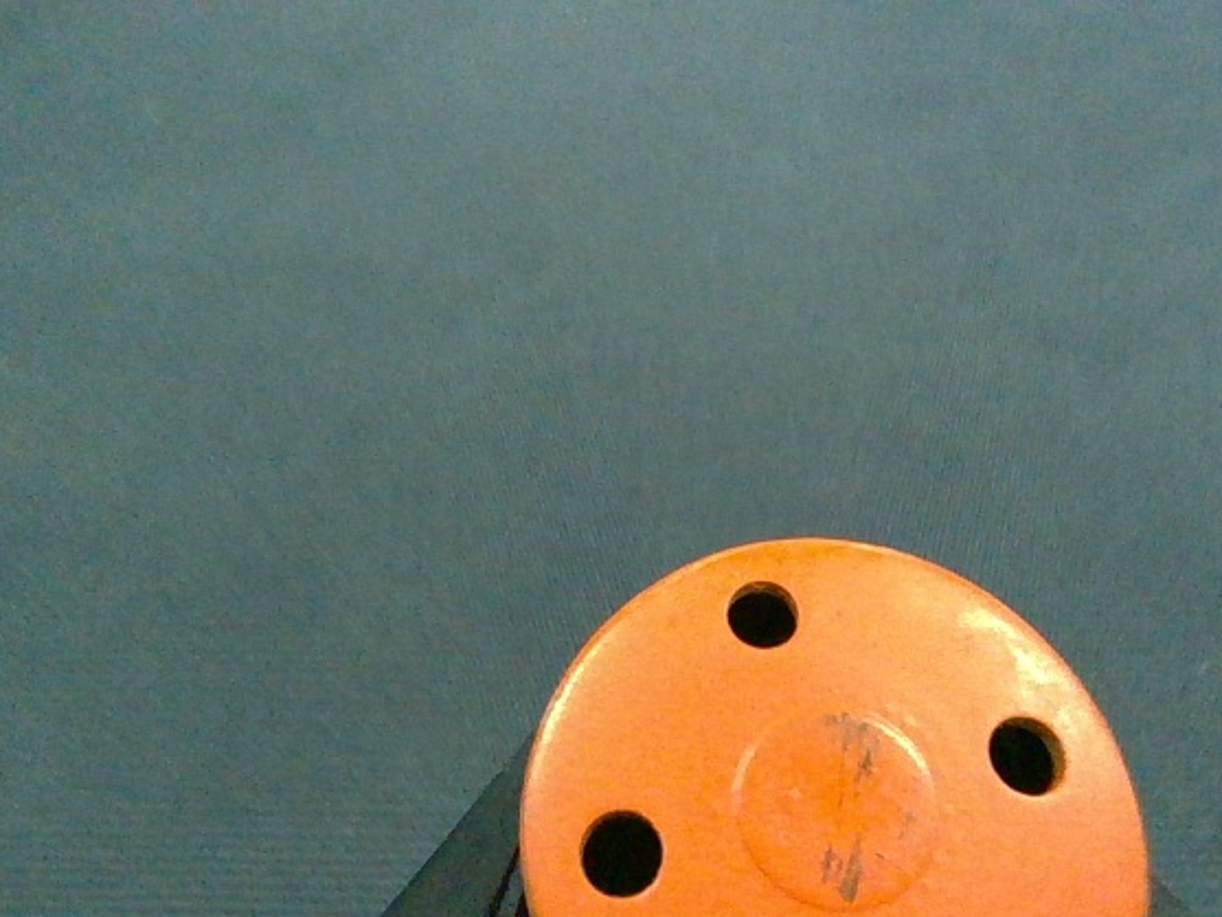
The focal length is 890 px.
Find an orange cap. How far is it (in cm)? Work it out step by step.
Pixel: (839, 804)
Opposite edges: (525, 796), (1133, 796)
Size in the image = 1133 - 525 = 608 px
Real size ~ 4.7 cm
Distance = focal length * real size / size in the image = 890 * 4.7 / 608 = 6.9 cm
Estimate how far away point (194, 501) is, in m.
0.266
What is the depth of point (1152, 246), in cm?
34.8
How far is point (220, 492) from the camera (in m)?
0.269
